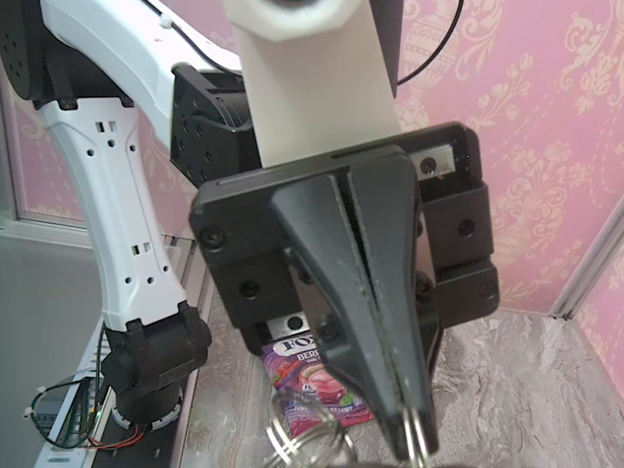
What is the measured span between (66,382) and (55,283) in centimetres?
16.2

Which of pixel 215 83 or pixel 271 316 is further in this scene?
pixel 215 83

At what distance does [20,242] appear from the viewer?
76.3cm

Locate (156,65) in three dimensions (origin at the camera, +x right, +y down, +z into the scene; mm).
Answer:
(-91, -98, 326)

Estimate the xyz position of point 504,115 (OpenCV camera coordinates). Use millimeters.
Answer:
(318, -183, 720)

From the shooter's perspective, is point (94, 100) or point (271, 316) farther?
point (94, 100)

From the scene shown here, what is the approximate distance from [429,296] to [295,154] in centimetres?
6.7

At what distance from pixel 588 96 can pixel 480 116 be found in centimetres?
18.6

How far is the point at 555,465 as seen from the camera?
604 mm

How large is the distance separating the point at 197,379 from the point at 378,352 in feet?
1.860

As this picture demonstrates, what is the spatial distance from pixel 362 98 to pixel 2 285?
0.672 m

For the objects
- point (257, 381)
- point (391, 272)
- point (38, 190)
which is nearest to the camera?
point (391, 272)

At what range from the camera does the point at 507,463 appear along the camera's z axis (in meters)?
0.595

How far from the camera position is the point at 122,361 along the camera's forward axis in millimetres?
478

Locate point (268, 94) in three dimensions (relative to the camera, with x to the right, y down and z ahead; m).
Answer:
(-0.012, -0.042, 0.161)

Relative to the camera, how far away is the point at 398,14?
0.216 meters

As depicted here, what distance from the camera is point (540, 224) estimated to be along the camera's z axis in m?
0.830

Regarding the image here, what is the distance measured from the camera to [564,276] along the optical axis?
0.900 metres

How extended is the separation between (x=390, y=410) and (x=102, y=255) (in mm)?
437

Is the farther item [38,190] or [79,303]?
[38,190]

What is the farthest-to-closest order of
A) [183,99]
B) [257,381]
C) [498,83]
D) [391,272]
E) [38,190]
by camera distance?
[38,190], [498,83], [257,381], [183,99], [391,272]

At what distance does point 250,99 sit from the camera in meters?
0.161

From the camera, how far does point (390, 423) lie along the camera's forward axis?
3.65 inches
